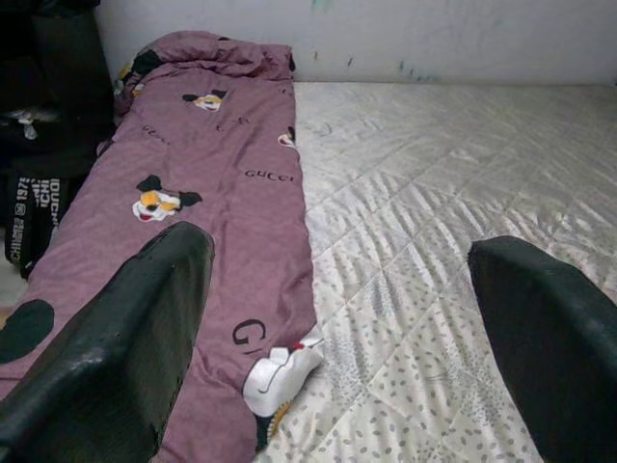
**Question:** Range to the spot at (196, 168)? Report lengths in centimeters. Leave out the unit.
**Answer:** 81.5

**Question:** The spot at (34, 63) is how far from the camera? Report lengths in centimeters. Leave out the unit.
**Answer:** 90.5

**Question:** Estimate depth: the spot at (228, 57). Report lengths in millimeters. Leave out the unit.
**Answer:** 1207

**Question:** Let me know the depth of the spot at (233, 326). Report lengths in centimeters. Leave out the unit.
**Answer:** 50.8

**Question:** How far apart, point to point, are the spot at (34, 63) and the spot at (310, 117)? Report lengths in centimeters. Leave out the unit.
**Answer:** 67.2

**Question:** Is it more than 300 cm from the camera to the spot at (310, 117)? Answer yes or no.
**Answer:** no

